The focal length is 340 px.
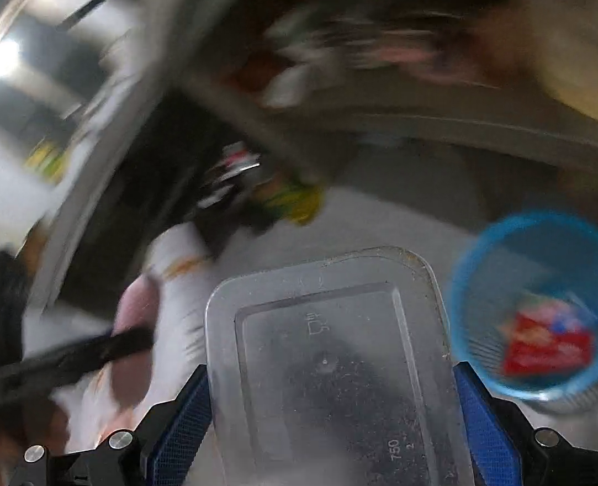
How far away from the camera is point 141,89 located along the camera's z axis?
1.026m

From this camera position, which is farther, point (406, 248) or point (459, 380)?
point (406, 248)

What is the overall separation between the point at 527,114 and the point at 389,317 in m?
0.343

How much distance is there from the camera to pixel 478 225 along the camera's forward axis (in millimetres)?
683

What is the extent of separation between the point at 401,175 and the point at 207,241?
1.060 meters

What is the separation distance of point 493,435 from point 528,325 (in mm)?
478

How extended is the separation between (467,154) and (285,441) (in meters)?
0.564

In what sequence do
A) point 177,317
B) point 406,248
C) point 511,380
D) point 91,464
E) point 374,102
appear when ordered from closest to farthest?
1. point 91,464
2. point 511,380
3. point 177,317
4. point 374,102
5. point 406,248

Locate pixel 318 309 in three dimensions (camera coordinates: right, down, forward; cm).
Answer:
(0.6, 2.1, 10.4)

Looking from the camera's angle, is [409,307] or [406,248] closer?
[409,307]

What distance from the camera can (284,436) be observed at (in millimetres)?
90

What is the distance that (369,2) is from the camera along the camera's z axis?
445 millimetres

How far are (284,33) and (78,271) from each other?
1.493m

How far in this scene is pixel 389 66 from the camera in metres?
0.555

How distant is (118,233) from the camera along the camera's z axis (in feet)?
5.130

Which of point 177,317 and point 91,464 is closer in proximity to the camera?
point 91,464

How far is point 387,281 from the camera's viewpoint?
0.340 ft

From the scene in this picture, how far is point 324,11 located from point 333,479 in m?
0.665

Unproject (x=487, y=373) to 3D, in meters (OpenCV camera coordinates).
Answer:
(0.239, 0.163, 0.359)

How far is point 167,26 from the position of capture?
0.414 m

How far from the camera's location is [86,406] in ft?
2.429

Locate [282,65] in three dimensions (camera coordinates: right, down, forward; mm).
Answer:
(-59, -522, 897)

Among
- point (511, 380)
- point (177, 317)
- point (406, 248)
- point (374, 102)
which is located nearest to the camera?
point (511, 380)
